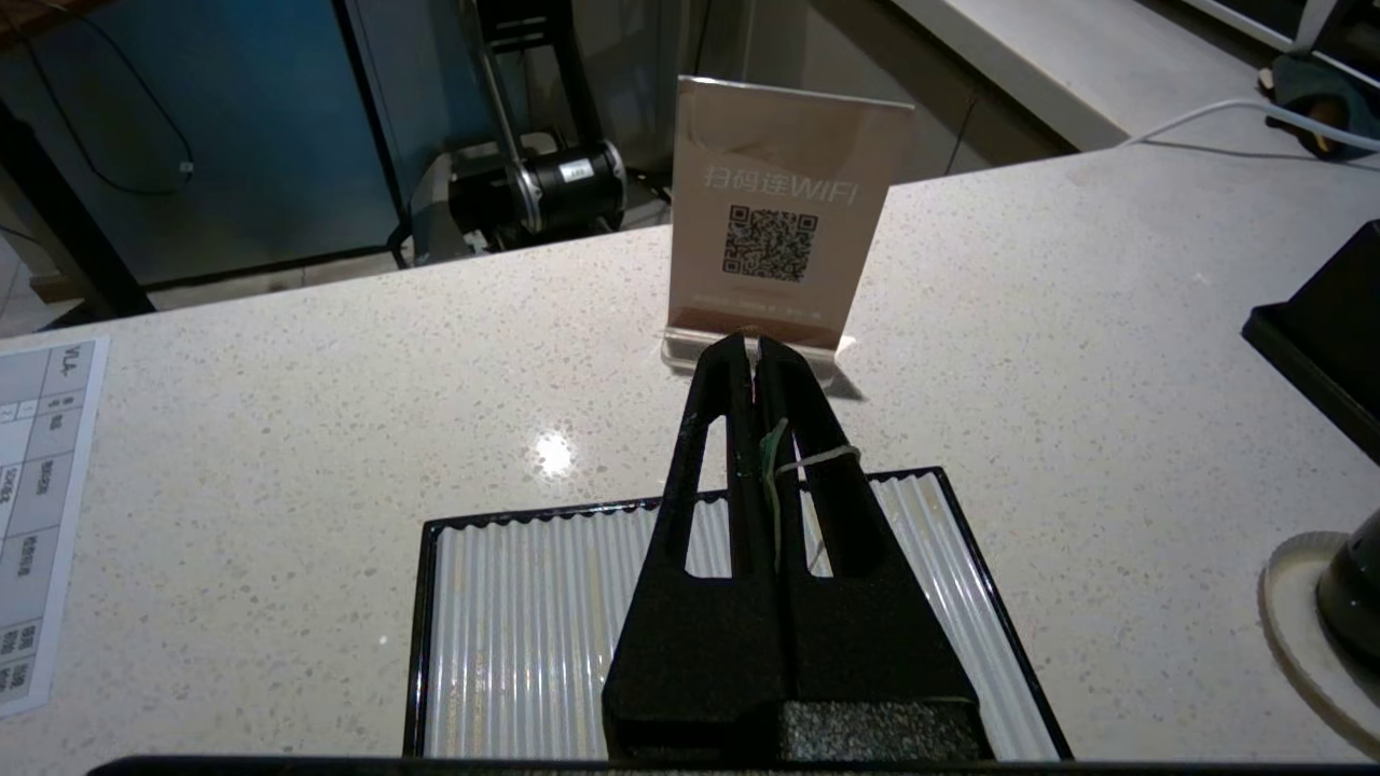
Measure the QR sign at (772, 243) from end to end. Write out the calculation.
True size ≈ 4.4 cm
Edge pixels: (725, 237), (811, 249)
Size in the image = √((811 − 725)² + (249 − 237)²) = 87 px
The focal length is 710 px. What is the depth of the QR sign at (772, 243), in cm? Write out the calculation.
Depth = focal length × true size ÷ size in the image = 710 × 4.4 ÷ 87 = 35.9 cm
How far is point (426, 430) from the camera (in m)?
0.366
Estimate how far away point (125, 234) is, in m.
1.525
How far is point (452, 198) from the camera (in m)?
1.454
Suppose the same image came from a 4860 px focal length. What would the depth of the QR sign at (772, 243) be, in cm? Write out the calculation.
Depth = focal length × true size ÷ size in the image = 4860 × 4.4 ÷ 87 = 245.8 cm
